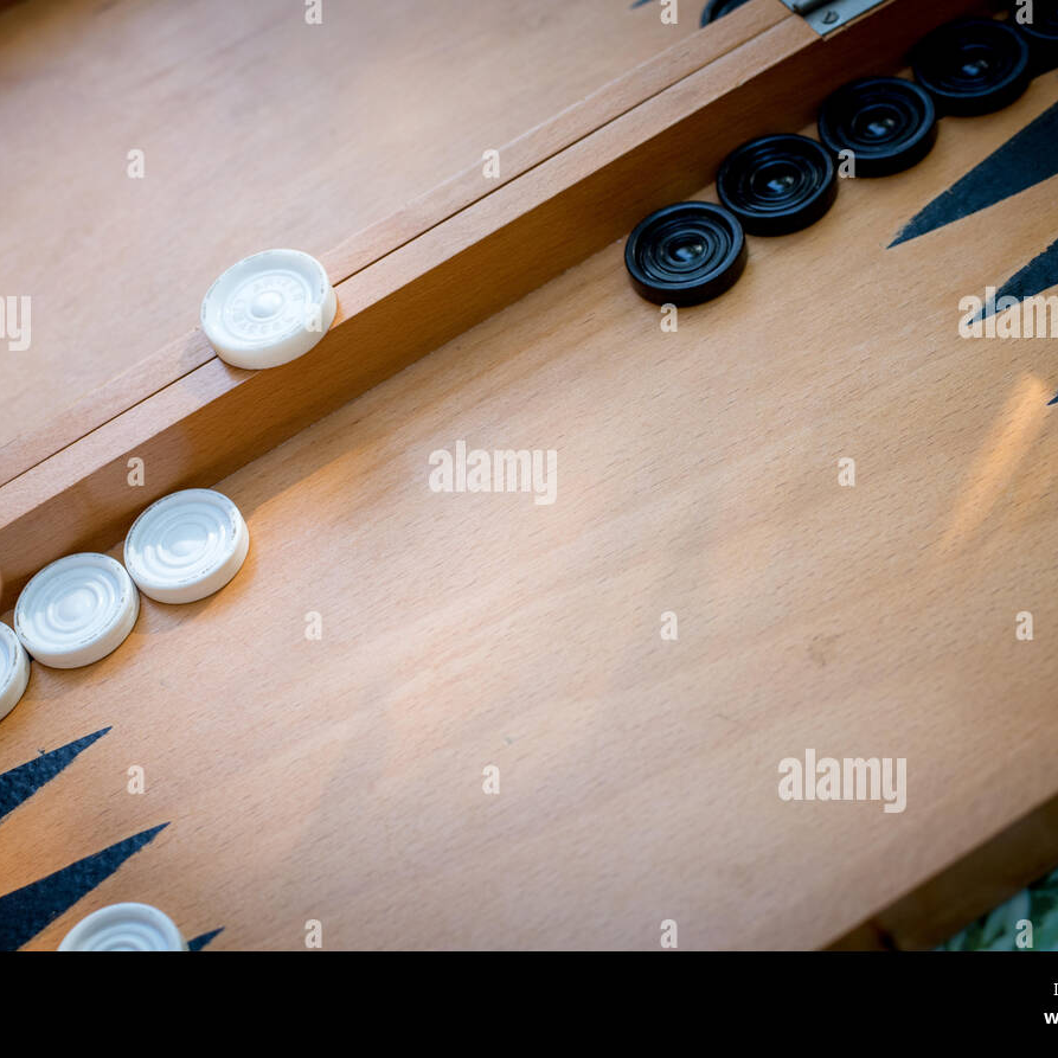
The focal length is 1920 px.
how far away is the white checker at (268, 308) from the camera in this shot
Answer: 44.3 centimeters
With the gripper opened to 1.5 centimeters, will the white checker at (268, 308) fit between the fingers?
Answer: No
